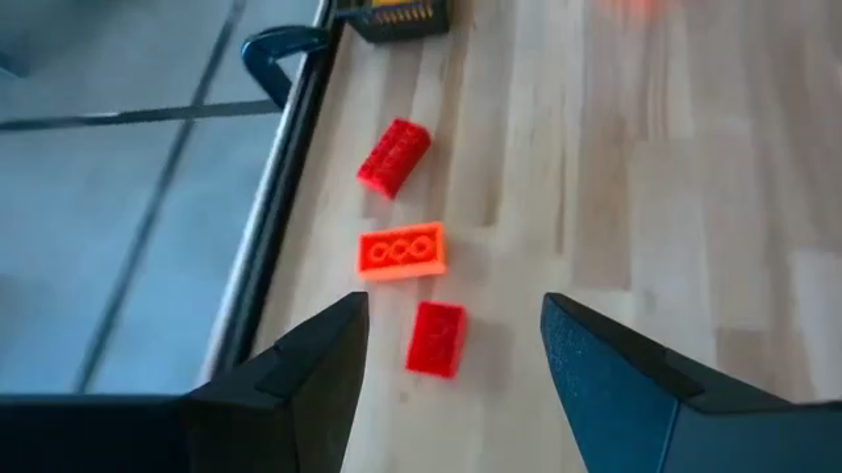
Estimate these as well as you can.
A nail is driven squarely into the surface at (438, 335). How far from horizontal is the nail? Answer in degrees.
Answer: 83
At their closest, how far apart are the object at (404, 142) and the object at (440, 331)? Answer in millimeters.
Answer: 99
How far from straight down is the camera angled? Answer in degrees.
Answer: 29
